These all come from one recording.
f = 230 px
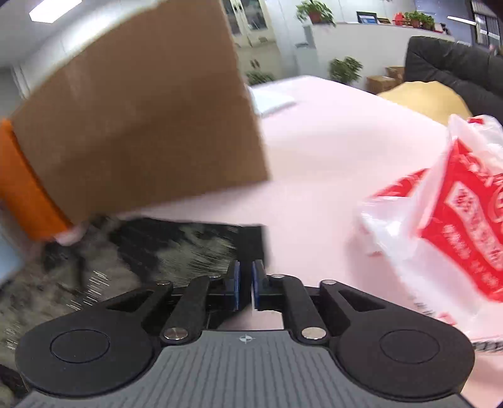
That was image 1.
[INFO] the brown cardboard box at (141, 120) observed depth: 27 cm.
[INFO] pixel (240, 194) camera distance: 32 cm.
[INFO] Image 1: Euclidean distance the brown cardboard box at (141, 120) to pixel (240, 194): 17 cm.
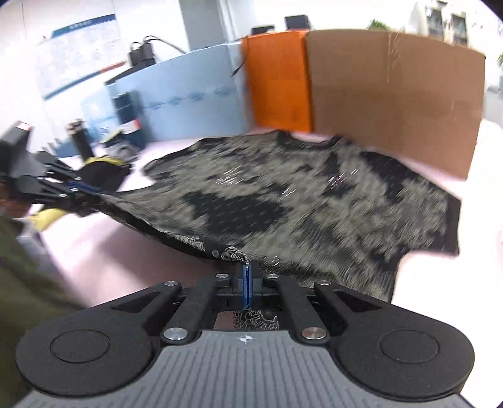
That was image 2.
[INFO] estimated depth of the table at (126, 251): 35 cm.
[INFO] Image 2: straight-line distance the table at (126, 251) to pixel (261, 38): 62 cm.
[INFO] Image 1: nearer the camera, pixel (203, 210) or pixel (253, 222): Pixel (253, 222).
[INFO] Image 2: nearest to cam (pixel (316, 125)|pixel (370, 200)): Pixel (370, 200).
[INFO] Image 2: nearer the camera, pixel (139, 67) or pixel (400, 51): Pixel (400, 51).
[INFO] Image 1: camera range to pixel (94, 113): 26 cm.
